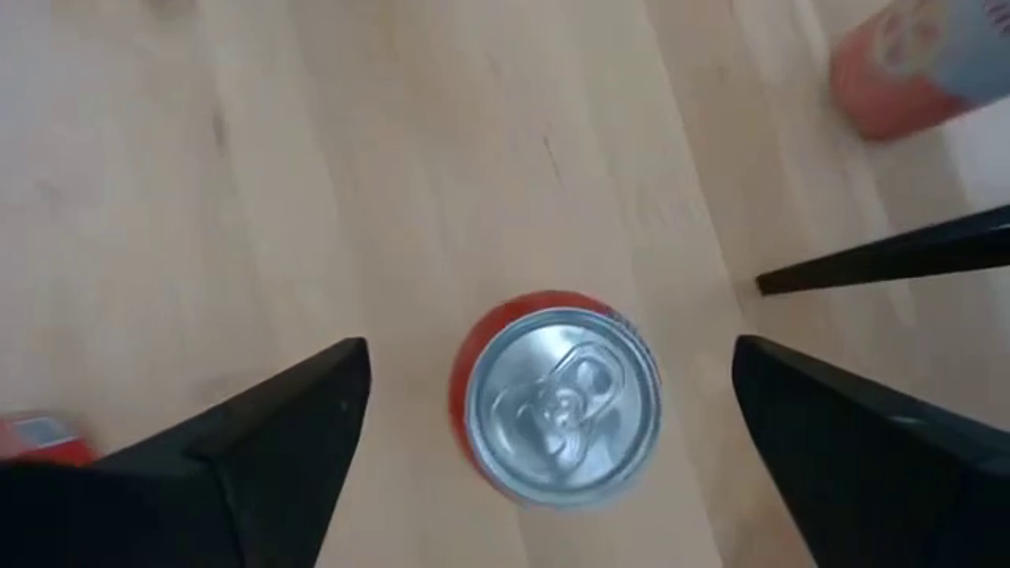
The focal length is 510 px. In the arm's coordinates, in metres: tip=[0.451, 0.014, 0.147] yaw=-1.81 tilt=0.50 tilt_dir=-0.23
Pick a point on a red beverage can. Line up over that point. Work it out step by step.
Red beverage can: at (564, 399)
Going straight down, the gripper lands at: (544, 369)
Gap right in the image ≈ 0.005 m
Gap up in the image ≈ -0.008 m
Image right, in the arm's axes = (cos(yaw), sin(yaw)) = (cos(-1.81), sin(-1.81)) = (-0.237, -0.972)
Image up, in the arm's axes = (-sin(yaw), cos(yaw)) = (0.972, -0.237)
Move = gap right × image right + gap up × image up = 0.005 × (-0.237, -0.972) + (-0.008) × (0.972, -0.237) = (-0.009, -0.003) m
Target = tip + move = (0.451, 0.014) + (-0.009, -0.003) = (0.442, 0.011) m
Length of the move = √((-0.009)² + (-0.003)²) = 0.009 m
Already lined up (within 0.02 m)? 0.009 < 0.02, so yes
